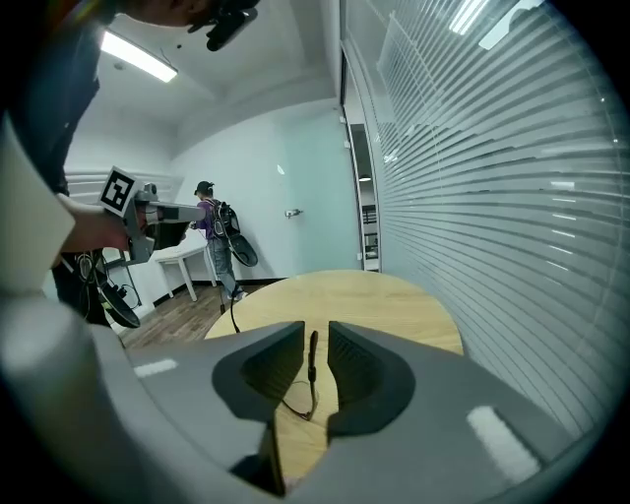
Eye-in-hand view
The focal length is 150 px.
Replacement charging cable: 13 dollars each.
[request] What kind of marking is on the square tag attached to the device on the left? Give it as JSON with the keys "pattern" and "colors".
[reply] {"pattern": "blocky square code", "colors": ["black", "white"]}
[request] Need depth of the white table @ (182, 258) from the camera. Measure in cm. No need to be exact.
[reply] About 170 centimetres.
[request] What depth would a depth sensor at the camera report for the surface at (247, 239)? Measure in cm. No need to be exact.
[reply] About 202 centimetres from the camera.
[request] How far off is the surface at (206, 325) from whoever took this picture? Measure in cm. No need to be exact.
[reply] Roughly 129 centimetres.
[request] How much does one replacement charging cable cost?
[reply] One replacement charging cable costs 13 dollars.
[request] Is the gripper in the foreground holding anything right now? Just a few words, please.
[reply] Nothing, its jaws are open
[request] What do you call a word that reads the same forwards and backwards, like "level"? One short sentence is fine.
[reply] It is called a palindrome.
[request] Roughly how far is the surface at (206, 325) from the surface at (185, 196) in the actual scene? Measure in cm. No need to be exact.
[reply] Roughly 217 centimetres.
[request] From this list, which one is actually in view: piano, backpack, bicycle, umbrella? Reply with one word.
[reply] Backpack
